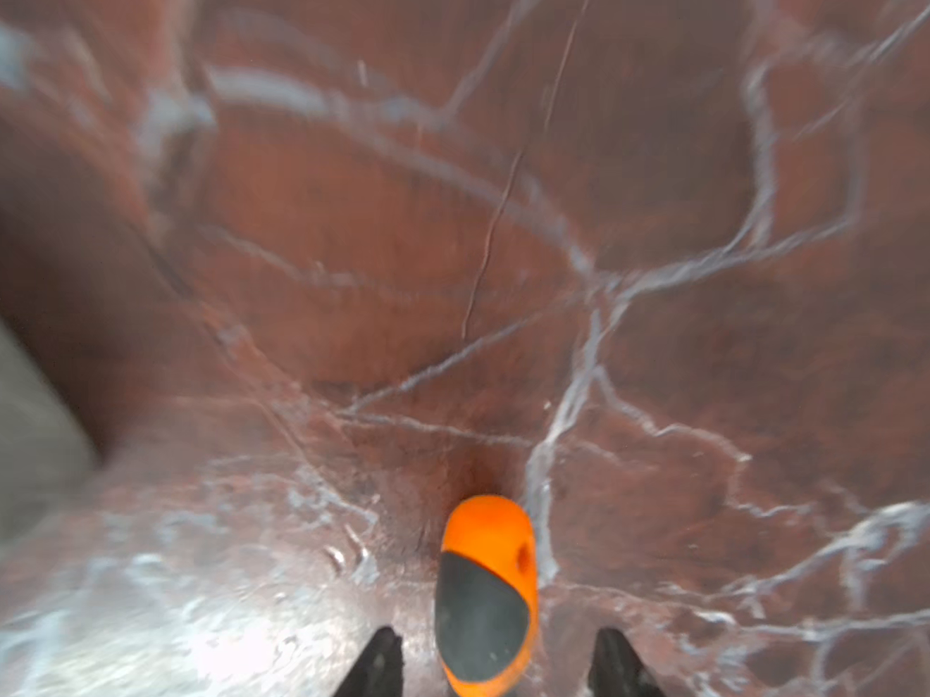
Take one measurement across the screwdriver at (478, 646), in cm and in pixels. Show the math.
Physical size ≈ 2.2 cm
Endpoints: (437, 646), (532, 646)
Size in pixels = 532 - 437 = 95 px
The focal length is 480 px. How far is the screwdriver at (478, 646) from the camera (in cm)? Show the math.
Distance from the camera = focal length × physical size / size in pixels = 480 × 2.2 / 95 = 11.1 cm
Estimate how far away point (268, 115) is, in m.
0.099
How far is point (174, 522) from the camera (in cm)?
11.2
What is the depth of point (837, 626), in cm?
17.0
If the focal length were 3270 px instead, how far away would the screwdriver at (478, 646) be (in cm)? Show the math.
Distance from the camera = focal length × physical size / size in pixels = 3270 × 2.2 / 95 = 75.7 cm
